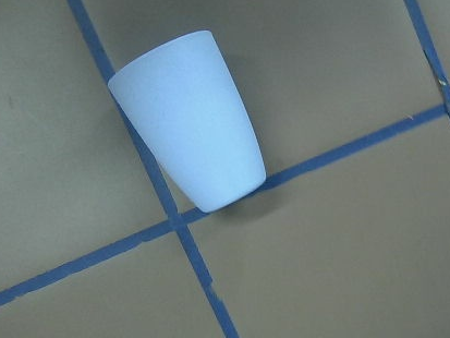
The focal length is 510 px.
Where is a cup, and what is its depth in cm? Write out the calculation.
Position in the image: (175, 92)
Edge pixels: (154, 49), (230, 202)
Size in the image = √((230 − 154)² + (202 − 49)²) = 171 px
True size ≈ 10.6 cm
Distance from the camera = focal length × true size ÷ size in the image = 510 × 10.6 ÷ 171 = 31.6 cm
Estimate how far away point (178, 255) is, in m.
0.397
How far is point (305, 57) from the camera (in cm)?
39.5
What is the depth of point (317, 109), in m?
0.400
